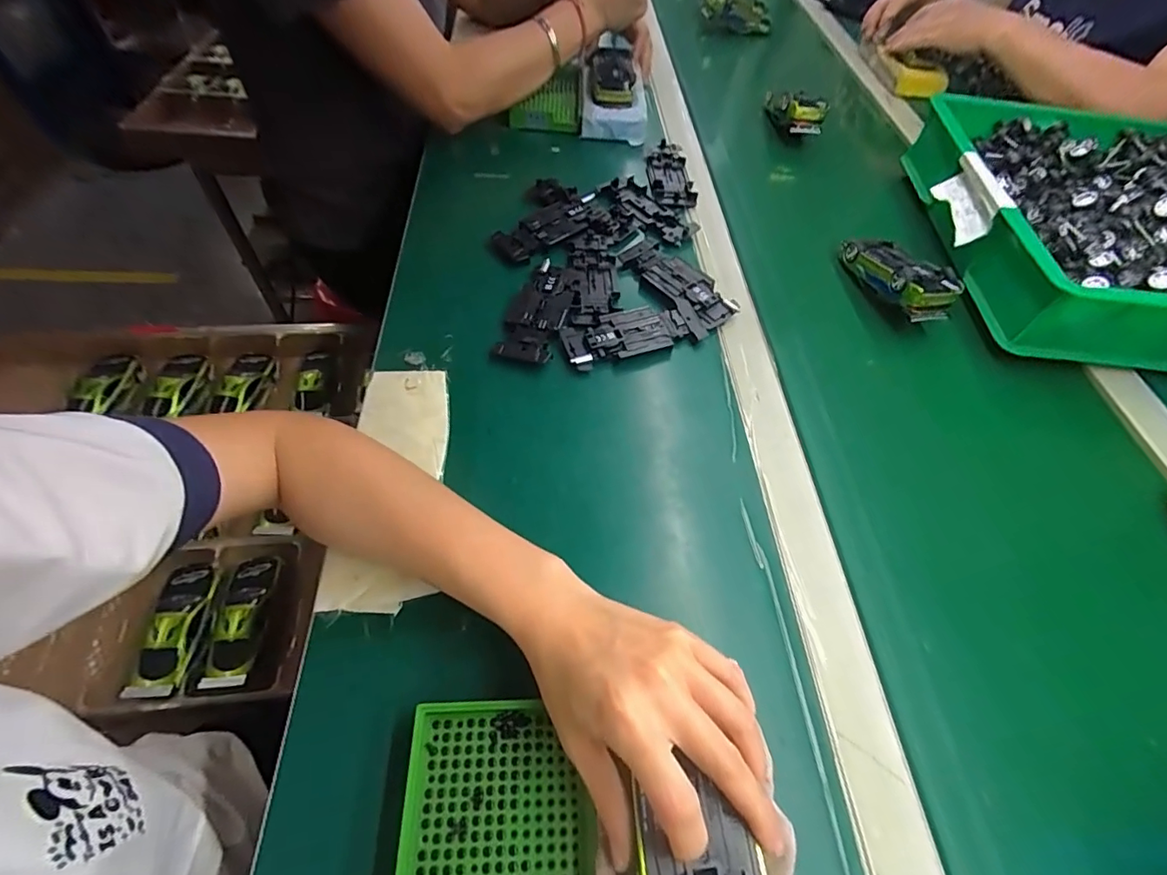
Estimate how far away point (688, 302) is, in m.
0.485
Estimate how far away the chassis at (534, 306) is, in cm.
46.1
